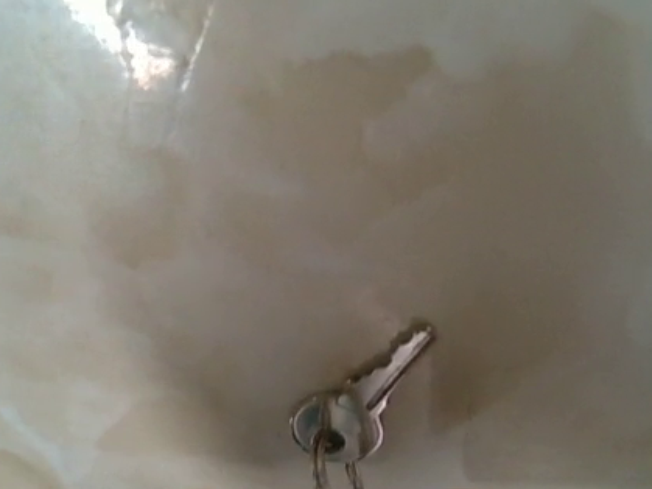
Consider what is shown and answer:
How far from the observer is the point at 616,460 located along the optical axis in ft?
0.30

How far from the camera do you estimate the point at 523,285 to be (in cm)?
7.5

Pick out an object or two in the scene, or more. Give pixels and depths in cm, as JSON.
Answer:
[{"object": "key", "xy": [366, 390], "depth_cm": 8.7}, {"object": "counter", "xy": [16, 221], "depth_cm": 7.4}]

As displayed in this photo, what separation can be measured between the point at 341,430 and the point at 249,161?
0.04 m

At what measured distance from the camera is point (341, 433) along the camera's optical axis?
9.1 centimetres

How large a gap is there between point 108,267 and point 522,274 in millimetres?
52

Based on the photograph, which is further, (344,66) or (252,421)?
(252,421)

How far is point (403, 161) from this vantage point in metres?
0.07

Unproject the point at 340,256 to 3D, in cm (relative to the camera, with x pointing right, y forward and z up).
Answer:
(0.2, 7.4, -0.1)

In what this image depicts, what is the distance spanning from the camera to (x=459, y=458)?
0.09m

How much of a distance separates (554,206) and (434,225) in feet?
0.04

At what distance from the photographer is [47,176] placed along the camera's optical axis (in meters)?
0.07

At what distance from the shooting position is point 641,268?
7.3 centimetres

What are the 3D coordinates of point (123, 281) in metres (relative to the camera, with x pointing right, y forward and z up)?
(-0.026, 0.079, -0.005)

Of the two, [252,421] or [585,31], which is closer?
[585,31]

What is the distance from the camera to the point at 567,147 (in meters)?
0.07
